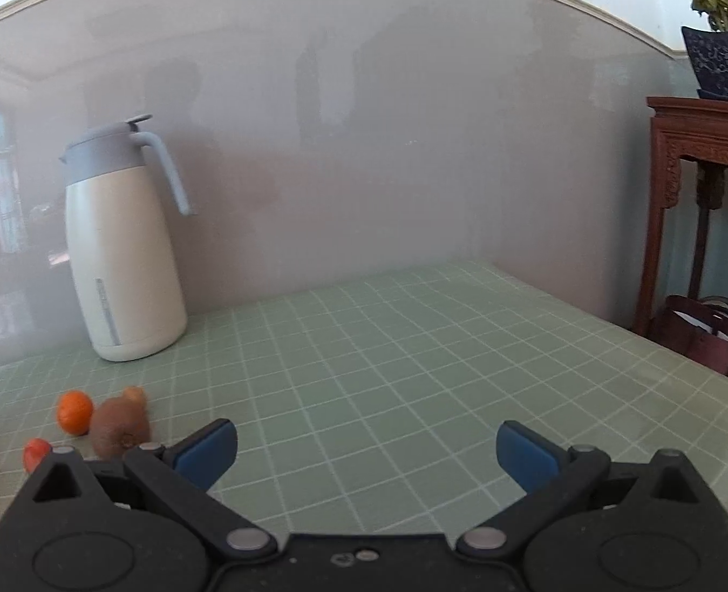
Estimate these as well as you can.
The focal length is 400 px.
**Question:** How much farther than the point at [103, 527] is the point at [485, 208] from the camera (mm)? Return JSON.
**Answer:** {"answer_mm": 589}

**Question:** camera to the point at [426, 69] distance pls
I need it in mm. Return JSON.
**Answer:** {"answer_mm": 538}

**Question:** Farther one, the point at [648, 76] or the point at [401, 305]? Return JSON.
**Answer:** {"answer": "point at [648, 76]"}

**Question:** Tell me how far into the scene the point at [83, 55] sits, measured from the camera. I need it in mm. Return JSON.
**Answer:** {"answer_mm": 365}

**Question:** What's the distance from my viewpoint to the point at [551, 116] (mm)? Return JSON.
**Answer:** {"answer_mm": 636}

